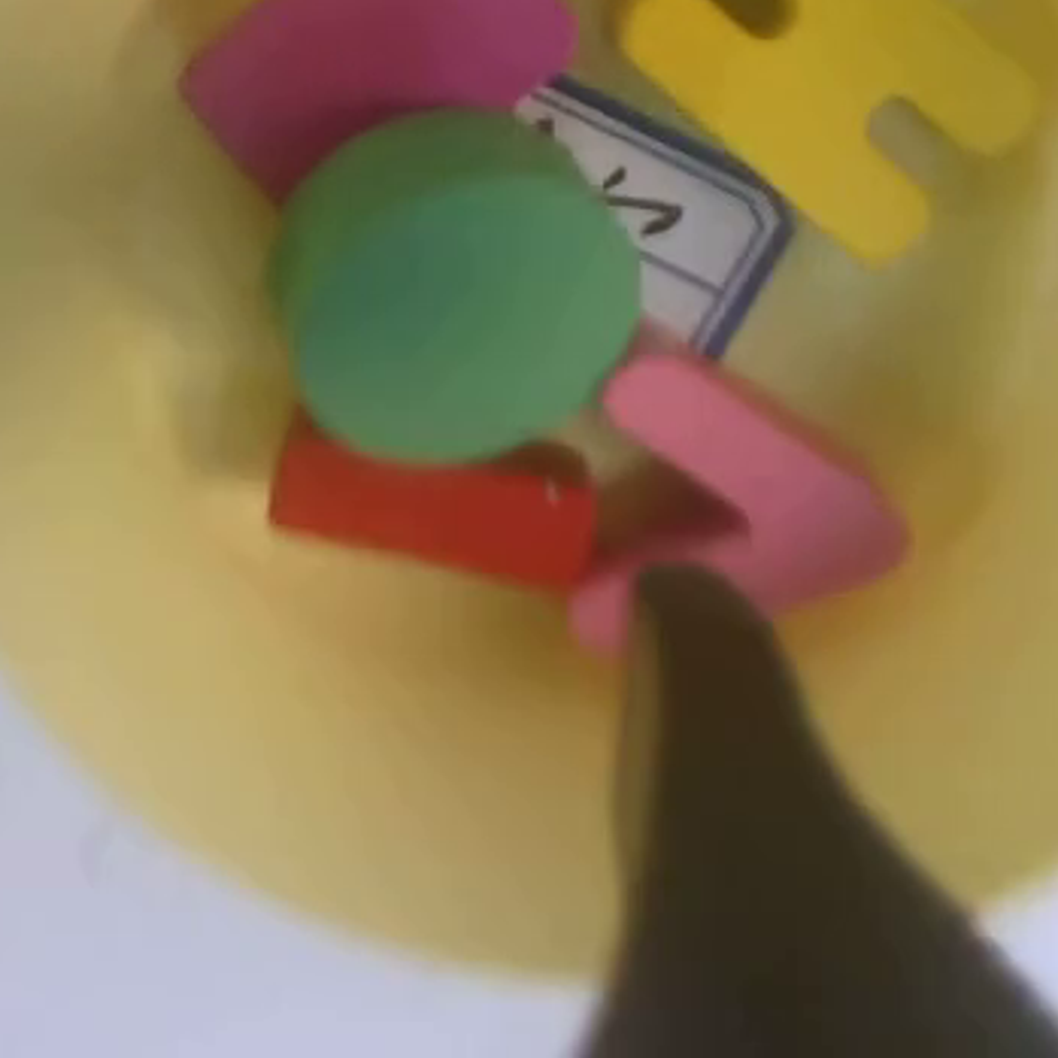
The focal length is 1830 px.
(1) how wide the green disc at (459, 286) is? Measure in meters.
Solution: 0.031
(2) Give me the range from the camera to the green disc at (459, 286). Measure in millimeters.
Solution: 163
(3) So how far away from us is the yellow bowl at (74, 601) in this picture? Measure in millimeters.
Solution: 167
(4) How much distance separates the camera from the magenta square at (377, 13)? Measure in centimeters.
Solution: 16.7
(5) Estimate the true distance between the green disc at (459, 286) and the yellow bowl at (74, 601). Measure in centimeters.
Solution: 4.5
